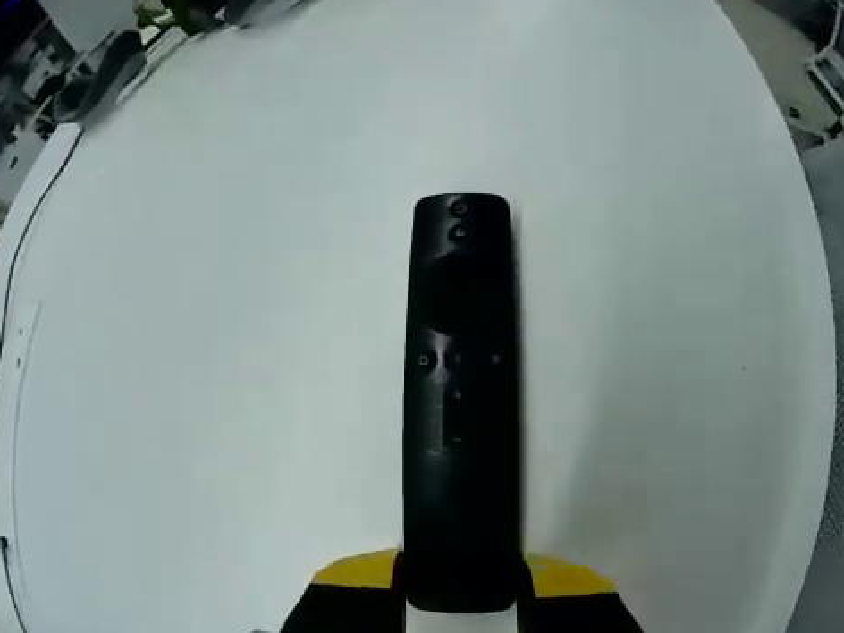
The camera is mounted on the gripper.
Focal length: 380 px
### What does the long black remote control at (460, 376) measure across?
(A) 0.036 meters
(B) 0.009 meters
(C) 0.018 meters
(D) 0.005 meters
A

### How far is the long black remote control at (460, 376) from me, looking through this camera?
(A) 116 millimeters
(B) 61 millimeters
A

